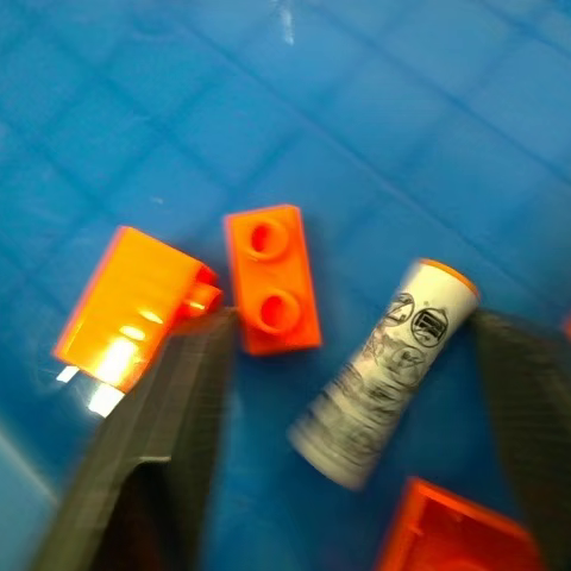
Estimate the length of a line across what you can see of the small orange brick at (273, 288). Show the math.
Actual span ≈ 3.4 cm
Edges: (261, 208), (283, 351)
Span in pixels = √((283 - 261)² + (351 - 208)²) = 145 px
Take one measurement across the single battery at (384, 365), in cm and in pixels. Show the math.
Actual span ≈ 5.1 cm
Edges: (318, 470), (448, 266)
Span in pixels = √((448 - 318)² + (470 - 266)²) = 242 px
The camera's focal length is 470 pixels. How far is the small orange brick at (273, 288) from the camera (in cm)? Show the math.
Depth = focal length · actual span / span in pixels = 470 · 3.4 / 145 = 11.0 cm
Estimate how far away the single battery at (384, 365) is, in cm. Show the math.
Depth = focal length · actual span / span in pixels = 470 · 5.1 / 242 = 9.9 cm
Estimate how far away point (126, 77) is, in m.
0.139
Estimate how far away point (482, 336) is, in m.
0.090
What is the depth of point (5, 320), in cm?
12.3
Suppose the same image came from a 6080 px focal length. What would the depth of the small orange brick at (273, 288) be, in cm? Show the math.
Depth = focal length · actual span / span in pixels = 6080 · 3.4 / 145 = 142.6 cm
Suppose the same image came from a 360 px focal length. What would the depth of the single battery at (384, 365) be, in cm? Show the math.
Depth = focal length · actual span / span in pixels = 360 · 5.1 / 242 = 7.6 cm
